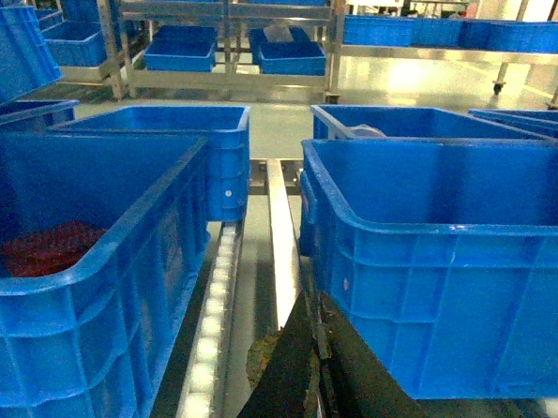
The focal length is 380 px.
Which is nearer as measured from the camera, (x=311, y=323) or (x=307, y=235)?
(x=311, y=323)

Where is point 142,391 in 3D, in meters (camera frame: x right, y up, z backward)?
(-0.111, -0.148, -0.302)

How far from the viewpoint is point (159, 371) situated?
0.336 m

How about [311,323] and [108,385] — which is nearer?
[311,323]

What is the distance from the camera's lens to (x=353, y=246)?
26.4cm

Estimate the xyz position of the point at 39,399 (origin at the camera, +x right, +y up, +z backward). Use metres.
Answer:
(-0.135, -0.108, -0.210)

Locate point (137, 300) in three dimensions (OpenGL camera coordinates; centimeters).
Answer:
(-10.3, -6.7, -27.4)

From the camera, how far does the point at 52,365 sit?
0.208m

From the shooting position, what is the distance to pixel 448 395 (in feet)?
1.040

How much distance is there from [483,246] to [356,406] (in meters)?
0.230

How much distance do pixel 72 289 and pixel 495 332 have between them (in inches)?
11.78

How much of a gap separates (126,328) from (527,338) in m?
0.310

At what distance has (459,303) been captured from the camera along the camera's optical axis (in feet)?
0.919

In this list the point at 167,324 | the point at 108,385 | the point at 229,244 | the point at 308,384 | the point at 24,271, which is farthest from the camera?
the point at 229,244

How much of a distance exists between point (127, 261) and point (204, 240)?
0.322m

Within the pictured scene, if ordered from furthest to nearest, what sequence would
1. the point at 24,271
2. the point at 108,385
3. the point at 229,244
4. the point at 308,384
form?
the point at 229,244 → the point at 24,271 → the point at 108,385 → the point at 308,384

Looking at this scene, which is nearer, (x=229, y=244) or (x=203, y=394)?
(x=203, y=394)

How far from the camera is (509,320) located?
288 millimetres

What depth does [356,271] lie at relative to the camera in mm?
271

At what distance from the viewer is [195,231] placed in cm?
53.1

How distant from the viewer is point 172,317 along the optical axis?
39.9 centimetres

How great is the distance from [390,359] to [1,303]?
26.4 centimetres

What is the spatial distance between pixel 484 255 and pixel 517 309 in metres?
0.060
